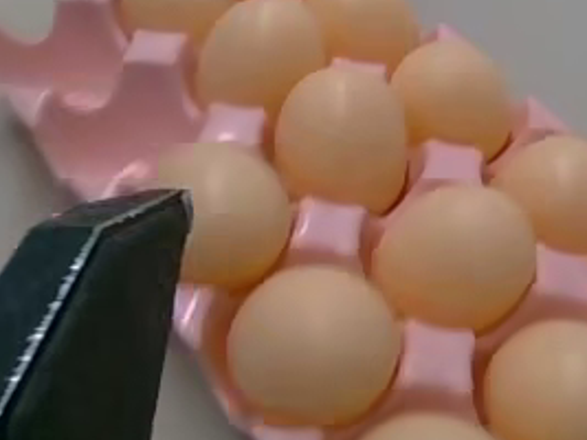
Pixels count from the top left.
Pixel (67, 20) is more remote from the camera than pixel (335, 113) by two inches.
Along the camera's viewing axis, pixel (416, 148) is ten inches out.
The actual distance between pixel (179, 53) and pixel (416, 148) is close to three inches.
The distance between the lens and pixel (313, 181) is ten inches.
The real-world distance between pixel (361, 432) and pixel (335, 113) is approximately three inches.
